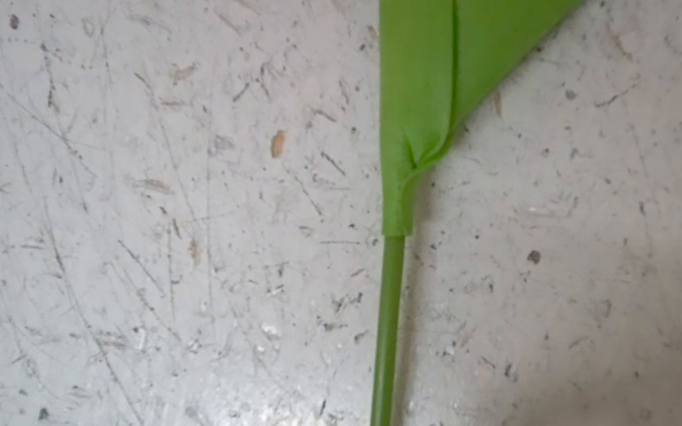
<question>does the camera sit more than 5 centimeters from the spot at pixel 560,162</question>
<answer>yes</answer>
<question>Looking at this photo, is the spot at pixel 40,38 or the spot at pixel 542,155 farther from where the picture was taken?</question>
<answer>The spot at pixel 40,38, it's more distant.</answer>
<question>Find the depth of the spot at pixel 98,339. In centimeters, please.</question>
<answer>It's 16 centimeters away.</answer>
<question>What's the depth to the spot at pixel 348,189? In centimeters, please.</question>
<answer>It's about 13 centimeters away.</answer>
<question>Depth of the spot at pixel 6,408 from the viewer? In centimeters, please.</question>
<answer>I'd say 17 centimeters.</answer>
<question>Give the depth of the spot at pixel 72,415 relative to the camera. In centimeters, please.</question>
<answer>That's 16 centimeters.</answer>
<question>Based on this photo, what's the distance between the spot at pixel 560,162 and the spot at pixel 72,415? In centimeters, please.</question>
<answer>About 14 centimeters, straight-line.</answer>
